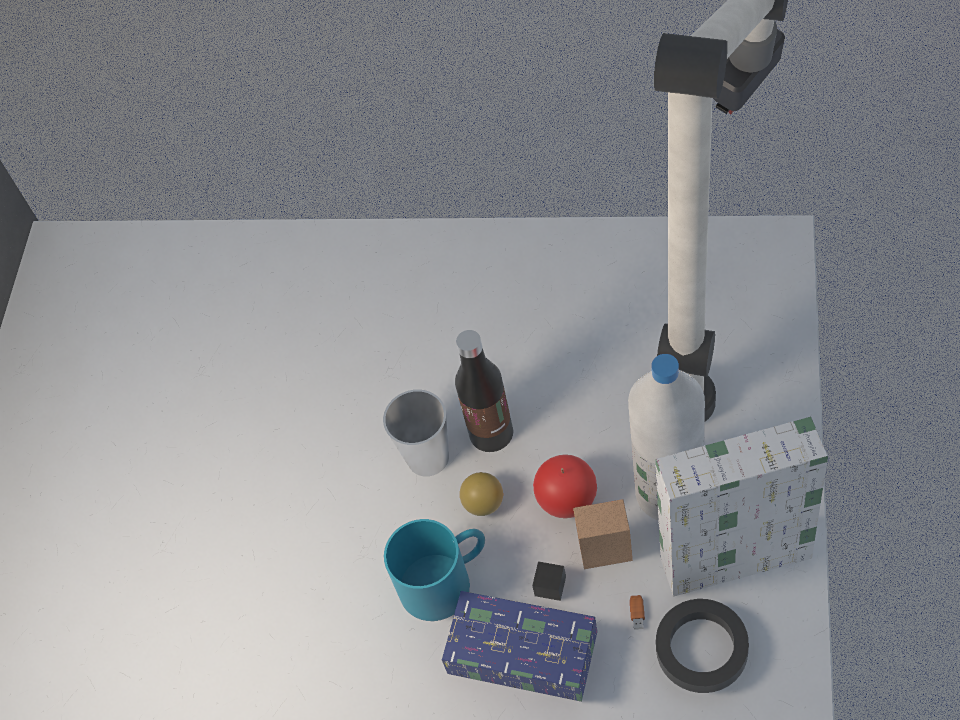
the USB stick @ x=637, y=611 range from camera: 6 feet
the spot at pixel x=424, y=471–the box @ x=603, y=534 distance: 1 foot
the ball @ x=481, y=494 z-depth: 6 feet
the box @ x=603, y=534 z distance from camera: 6 feet
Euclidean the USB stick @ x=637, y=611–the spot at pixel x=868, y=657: 3 feet
